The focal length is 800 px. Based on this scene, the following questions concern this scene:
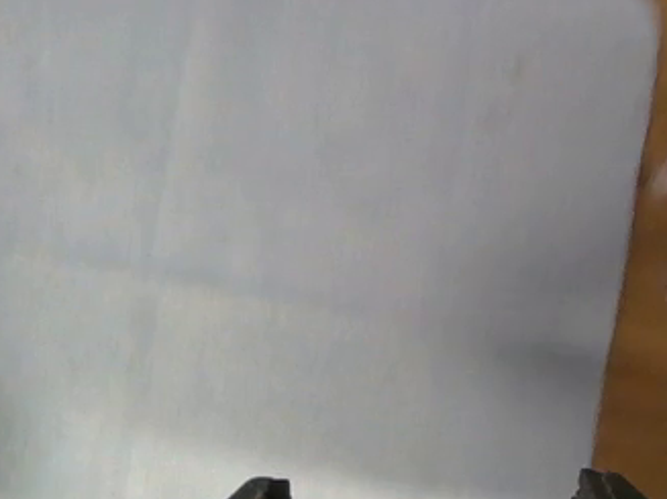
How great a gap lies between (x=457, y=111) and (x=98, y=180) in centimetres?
6.9

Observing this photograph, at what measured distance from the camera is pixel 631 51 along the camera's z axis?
0.124m

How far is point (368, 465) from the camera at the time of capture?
0.468 feet

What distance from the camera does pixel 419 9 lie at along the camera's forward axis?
5.29 inches

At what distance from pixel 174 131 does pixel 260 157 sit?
0.68 inches

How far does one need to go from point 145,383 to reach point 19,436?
30mm

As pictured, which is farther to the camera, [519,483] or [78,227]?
[78,227]

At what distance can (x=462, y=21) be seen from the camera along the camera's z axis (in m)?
0.132

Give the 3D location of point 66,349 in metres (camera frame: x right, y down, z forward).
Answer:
(-0.051, 0.019, 0.160)

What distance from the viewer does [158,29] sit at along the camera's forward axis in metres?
0.150

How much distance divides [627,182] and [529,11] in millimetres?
33

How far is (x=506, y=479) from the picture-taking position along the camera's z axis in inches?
5.31

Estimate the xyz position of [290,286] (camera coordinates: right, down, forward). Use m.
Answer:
(-0.007, 0.007, 0.145)

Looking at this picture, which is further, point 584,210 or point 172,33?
point 172,33

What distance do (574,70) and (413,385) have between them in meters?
0.060

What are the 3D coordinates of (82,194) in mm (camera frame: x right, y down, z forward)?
(-47, -10, 157)

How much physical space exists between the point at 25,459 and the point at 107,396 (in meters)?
0.023

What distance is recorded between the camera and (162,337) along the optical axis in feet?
0.504

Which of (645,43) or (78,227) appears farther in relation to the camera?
(78,227)

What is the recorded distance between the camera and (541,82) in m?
0.129

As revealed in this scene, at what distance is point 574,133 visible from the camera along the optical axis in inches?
5.02
